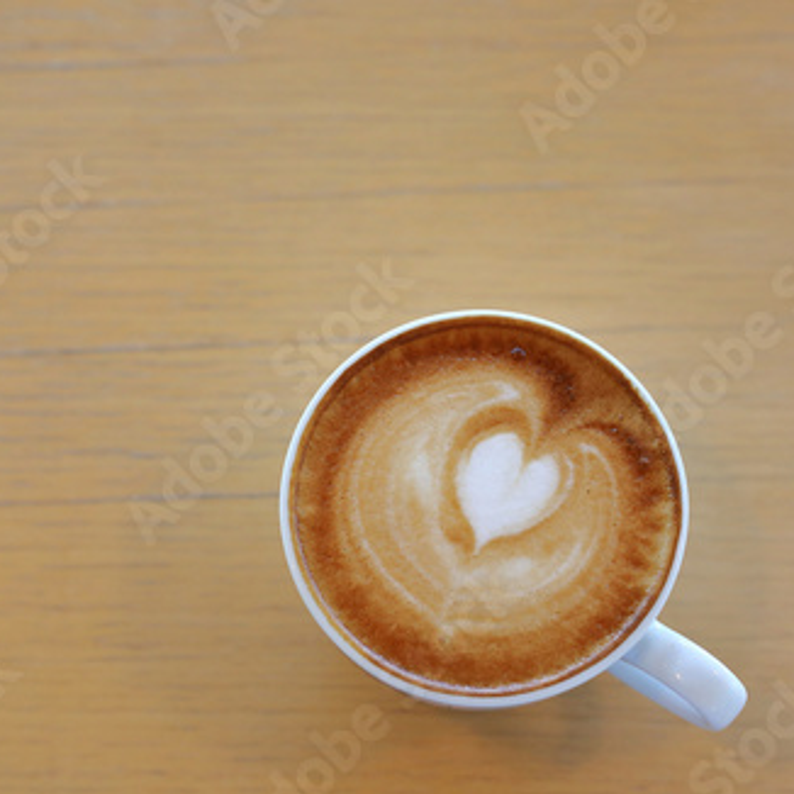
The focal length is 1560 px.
would the cup rim at (454, 695) be more than 3.9 cm across
yes
The cup handle at (683, 678) width, in centimeters? Just the number.
1.6
How wide is the coffee cup at (495, 519), for grasping purposes, in centimeters? Just the number.
9.4
how wide the white ceramic cup at (627, 661) is, in centimeters? Just the number.
8.1
